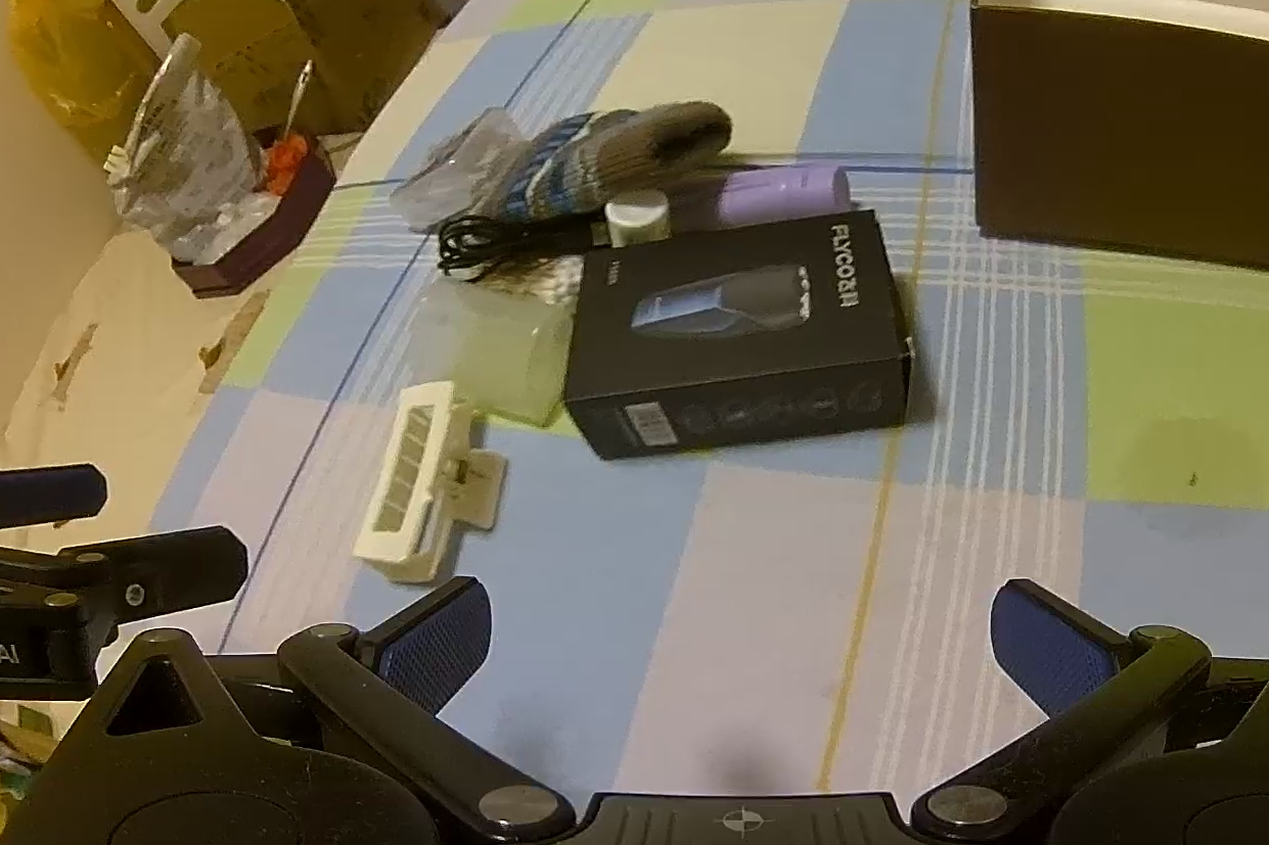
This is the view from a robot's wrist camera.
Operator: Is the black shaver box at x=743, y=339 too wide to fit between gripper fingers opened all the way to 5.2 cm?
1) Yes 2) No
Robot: 1
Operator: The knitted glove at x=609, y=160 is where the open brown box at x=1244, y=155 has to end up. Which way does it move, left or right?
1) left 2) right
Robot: 1
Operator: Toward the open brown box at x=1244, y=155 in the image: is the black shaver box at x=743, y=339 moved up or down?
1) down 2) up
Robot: 2
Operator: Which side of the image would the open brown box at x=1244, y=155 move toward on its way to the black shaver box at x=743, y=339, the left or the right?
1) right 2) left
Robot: 2
